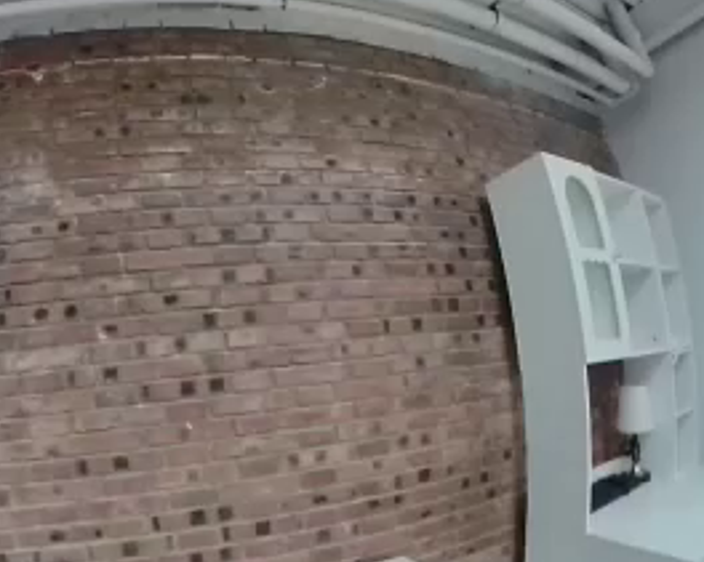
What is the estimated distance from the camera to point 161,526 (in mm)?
799

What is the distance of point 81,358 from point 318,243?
0.737 m

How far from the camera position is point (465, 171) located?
62.86 inches

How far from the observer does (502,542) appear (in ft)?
4.245

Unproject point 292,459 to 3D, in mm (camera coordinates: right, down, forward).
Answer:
(-143, 476, 1011)

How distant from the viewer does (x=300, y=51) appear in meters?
1.413

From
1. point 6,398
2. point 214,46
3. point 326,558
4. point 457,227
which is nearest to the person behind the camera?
point 6,398

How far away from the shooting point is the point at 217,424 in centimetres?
94.1

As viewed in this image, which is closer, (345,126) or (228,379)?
(228,379)

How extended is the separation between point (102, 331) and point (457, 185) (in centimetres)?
128.9

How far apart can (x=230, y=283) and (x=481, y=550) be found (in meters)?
1.222

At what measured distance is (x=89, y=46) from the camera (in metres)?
1.069

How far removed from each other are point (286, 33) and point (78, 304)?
119.2 centimetres

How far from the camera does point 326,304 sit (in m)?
1.176

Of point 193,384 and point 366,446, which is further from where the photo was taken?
point 366,446

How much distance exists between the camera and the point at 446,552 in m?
1.174

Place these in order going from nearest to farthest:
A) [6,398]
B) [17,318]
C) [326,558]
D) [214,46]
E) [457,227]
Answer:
[6,398], [17,318], [326,558], [214,46], [457,227]

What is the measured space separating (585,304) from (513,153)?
2.620 ft

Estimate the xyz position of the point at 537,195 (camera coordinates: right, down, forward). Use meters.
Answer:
(0.590, -0.279, 1.351)

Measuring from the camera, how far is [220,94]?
121.3 cm

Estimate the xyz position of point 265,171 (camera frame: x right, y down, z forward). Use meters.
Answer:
(-0.242, -0.329, 1.203)

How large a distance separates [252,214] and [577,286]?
0.967m
